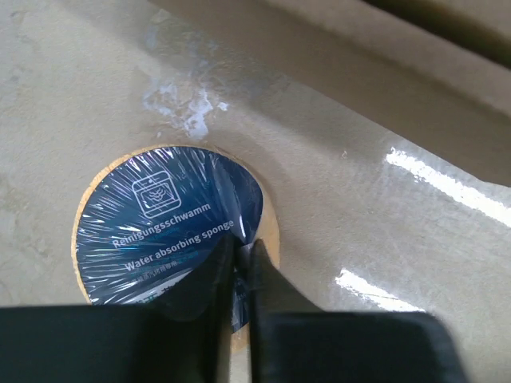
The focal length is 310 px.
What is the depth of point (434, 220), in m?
0.152
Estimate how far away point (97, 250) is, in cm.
14.6
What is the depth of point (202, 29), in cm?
15.8
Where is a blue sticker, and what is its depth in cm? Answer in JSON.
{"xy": [155, 217], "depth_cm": 14.6}
